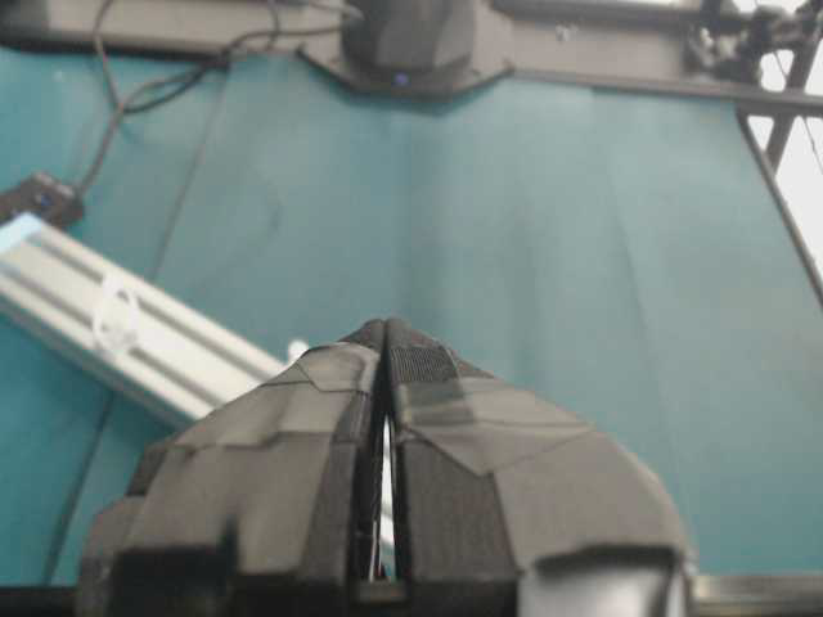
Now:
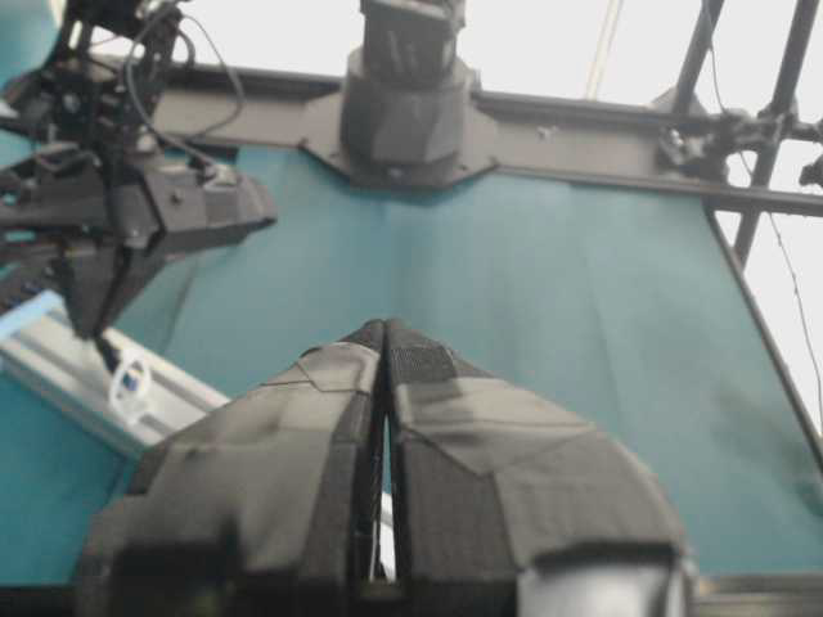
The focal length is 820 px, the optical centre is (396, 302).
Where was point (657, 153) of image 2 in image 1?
[686, 54]
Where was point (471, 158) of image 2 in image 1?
[484, 62]
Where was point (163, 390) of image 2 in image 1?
[152, 319]
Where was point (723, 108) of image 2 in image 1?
[757, 4]
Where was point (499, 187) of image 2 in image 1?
[515, 93]
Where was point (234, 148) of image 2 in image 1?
[226, 57]
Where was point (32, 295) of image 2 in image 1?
[10, 218]
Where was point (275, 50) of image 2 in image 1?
out of view
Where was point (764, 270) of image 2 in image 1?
[801, 181]
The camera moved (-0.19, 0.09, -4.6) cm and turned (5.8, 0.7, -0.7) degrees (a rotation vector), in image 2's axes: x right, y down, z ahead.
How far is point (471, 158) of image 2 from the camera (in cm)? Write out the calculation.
In image 1: (484, 62)
Lens distortion: small
Corrected for the turn = (484, 62) rotated by (-5.8, -0.7, 0.7) degrees = (474, 151)
Disparity in y = 151 - 158 = -7 px, too small to triangulate
Depth by eye: about 82.2 cm
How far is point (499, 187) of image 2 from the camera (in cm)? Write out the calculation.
In image 1: (515, 93)
Lens distortion: small
Corrected for the turn = (515, 93) rotated by (-5.8, -0.7, 0.7) degrees = (504, 181)
Disparity in y = 181 - 187 = -6 px, too small to triangulate
Depth by eye: about 81.0 cm
